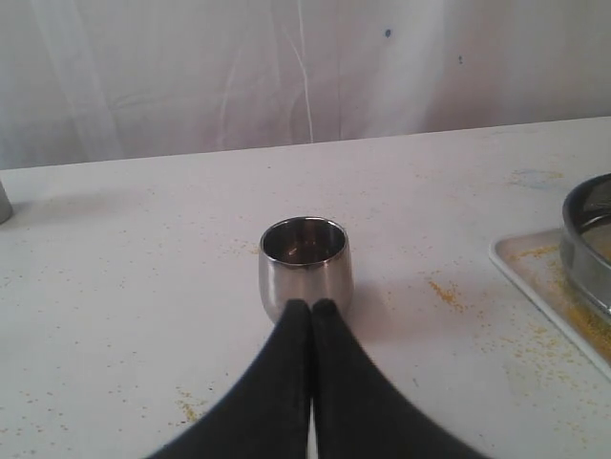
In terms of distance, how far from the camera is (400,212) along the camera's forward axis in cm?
52.6

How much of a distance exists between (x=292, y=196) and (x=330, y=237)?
21.3cm

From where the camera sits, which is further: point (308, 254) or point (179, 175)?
point (179, 175)

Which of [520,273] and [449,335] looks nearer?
[449,335]

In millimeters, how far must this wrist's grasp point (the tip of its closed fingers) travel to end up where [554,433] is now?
243

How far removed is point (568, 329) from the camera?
0.356m

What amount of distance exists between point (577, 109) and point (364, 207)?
47.4cm

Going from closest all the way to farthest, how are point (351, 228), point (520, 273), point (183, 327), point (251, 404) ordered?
point (251, 404) < point (183, 327) < point (520, 273) < point (351, 228)

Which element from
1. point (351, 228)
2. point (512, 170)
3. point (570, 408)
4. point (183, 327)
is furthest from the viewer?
point (512, 170)

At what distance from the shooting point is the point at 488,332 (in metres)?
0.361

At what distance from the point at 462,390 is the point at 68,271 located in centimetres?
37.5

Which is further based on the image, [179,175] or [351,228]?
[179,175]

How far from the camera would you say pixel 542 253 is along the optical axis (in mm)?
444

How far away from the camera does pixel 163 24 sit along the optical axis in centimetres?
69.7

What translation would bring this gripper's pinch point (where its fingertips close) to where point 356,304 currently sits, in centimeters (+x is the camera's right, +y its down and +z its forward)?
(4.3, 4.9, 27.8)

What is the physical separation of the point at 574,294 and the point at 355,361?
14.75 inches

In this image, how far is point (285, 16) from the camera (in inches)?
27.55

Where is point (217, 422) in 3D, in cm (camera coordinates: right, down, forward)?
(-1.2, 3.0, 6.8)

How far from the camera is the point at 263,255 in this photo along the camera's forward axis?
33.7cm

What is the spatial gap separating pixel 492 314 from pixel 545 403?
8.6 cm

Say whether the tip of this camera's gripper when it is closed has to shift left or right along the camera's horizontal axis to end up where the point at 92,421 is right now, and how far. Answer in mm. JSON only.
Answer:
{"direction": "left", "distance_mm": 139}

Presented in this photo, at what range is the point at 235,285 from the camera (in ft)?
1.408

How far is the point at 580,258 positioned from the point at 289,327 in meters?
0.328

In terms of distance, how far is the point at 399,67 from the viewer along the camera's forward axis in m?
0.740

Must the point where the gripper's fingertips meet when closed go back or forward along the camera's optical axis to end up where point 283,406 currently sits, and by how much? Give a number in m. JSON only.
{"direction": "back", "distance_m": 0.048}

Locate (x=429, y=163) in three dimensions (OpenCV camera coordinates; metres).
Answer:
(0.167, -0.059, 0.630)

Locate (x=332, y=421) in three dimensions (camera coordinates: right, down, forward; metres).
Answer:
(0.004, 0.031, 0.068)
